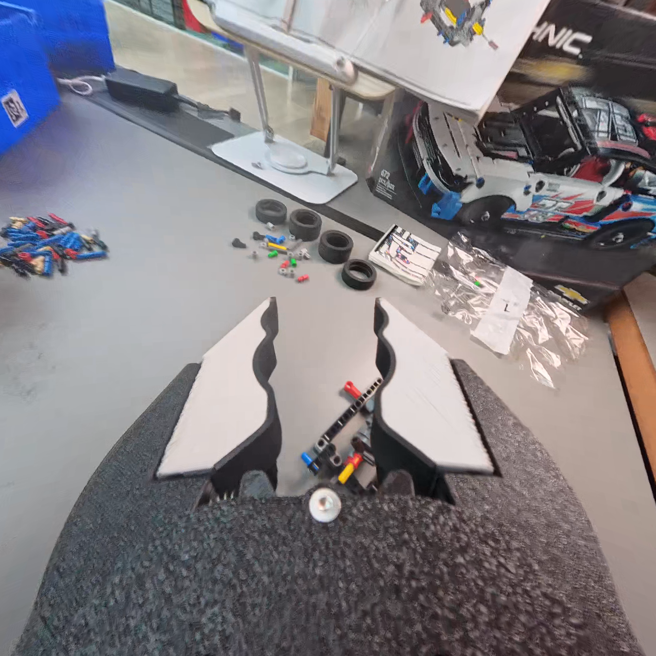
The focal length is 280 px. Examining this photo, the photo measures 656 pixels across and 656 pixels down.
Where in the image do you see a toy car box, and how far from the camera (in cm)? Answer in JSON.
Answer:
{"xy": [532, 191], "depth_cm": 35.7}

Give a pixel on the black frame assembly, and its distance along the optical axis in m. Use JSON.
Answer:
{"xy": [345, 418], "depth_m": 0.230}

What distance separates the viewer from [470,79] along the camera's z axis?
289 millimetres

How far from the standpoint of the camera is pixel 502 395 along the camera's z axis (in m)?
0.29

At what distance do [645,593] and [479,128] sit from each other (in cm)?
47.9

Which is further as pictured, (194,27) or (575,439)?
(194,27)

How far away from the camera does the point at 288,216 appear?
1.311ft

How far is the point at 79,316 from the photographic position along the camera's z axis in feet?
0.79

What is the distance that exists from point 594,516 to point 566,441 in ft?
0.20

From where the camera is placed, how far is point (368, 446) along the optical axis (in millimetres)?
198

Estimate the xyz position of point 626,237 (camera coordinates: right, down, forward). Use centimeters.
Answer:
(35.3, -10.7, 32.6)

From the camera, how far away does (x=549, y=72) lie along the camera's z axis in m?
0.30

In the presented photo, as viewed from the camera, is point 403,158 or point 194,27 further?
point 194,27

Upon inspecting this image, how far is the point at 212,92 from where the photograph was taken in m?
2.56

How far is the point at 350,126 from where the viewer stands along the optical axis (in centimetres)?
281.3

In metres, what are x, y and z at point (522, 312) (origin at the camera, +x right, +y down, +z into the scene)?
(0.249, -0.019, 0.352)

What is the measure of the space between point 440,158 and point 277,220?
0.26 m

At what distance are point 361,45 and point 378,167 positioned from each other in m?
0.17

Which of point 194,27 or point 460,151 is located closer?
point 460,151
